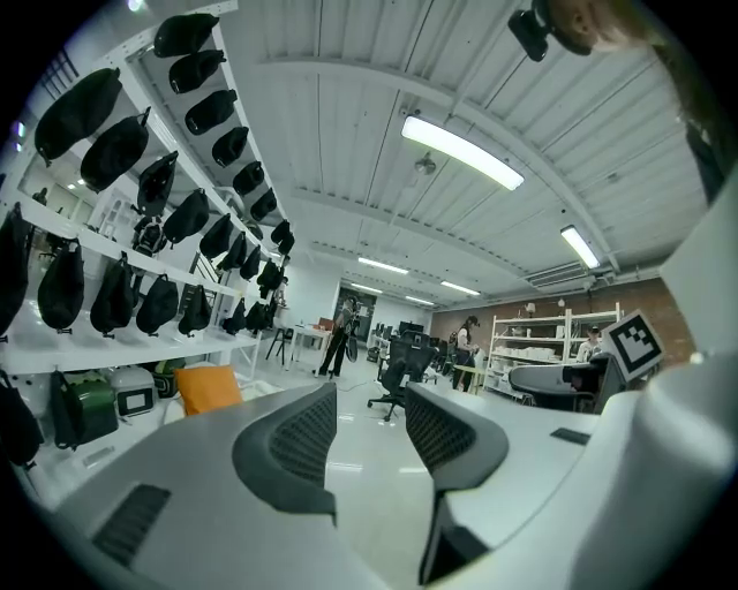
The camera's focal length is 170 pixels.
[request] Camera distance of the spot at pixel (x=482, y=280)?
Options: 9.4 ft | 31.3 ft | 21.0 ft | 14.0 ft
[reply] 14.0 ft
[request] Which object has the greater depth, the spot at pixel (x=269, y=195) or the spot at pixel (x=459, y=274)?
Options: the spot at pixel (x=459, y=274) | the spot at pixel (x=269, y=195)
[reply] the spot at pixel (x=459, y=274)
[request] What's the distance from my viewpoint to the spot at pixel (x=374, y=390)?
Options: 4.9 ft | 8.9 ft
[reply] 8.9 ft
[request] Depth to the spot at pixel (x=391, y=182), please.
Options: 12.3 ft | 21.9 ft | 6.9 ft
[reply] 6.9 ft
[request] For the spot at pixel (x=392, y=304) and the spot at pixel (x=334, y=333), whose distance to the camera is larger?
Options: the spot at pixel (x=334, y=333) | the spot at pixel (x=392, y=304)
[reply] the spot at pixel (x=392, y=304)
[request] How far off is the spot at pixel (x=391, y=182) from the spot at pixel (x=374, y=390)?
Options: 10.4 ft | 5.2 ft
[reply] 10.4 ft
